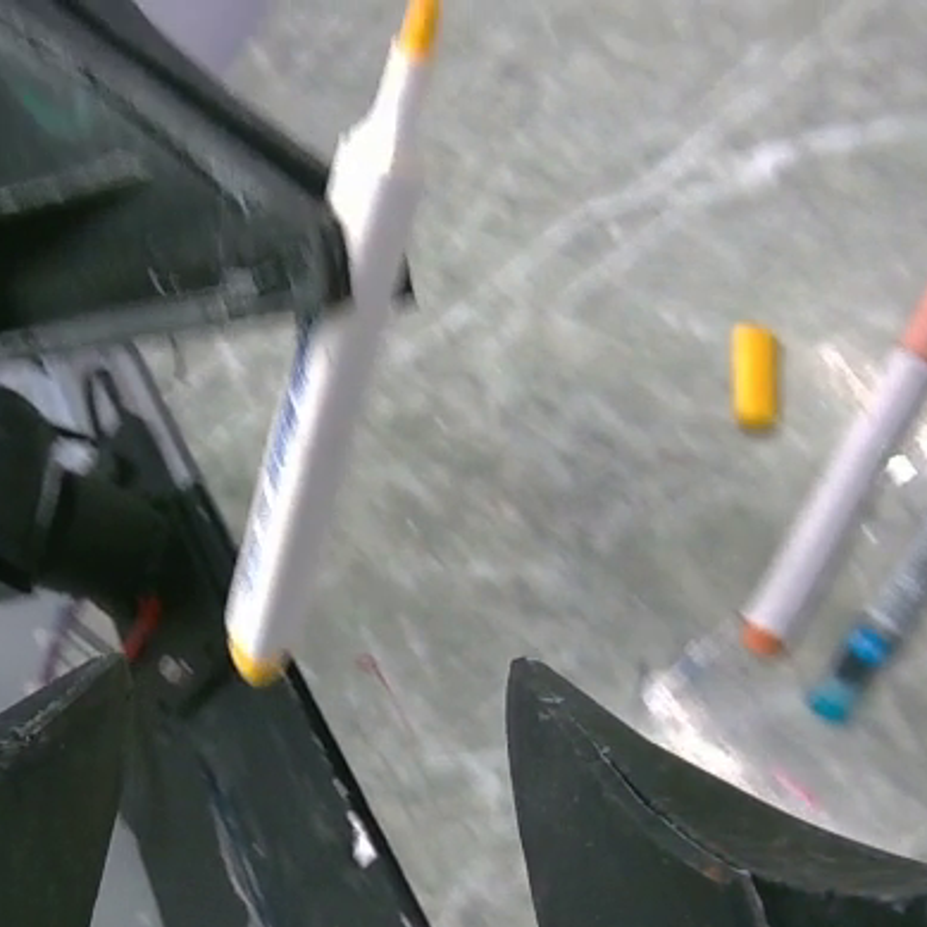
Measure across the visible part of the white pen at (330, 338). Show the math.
Physical size ≈ 1.2 cm
Edge pixels: (301, 332), (378, 350)
Apparent size = √((378 - 301)² + (350 - 332)²) = 79 px
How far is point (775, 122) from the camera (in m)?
0.317
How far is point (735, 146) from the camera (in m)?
0.326
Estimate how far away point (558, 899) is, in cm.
11.5
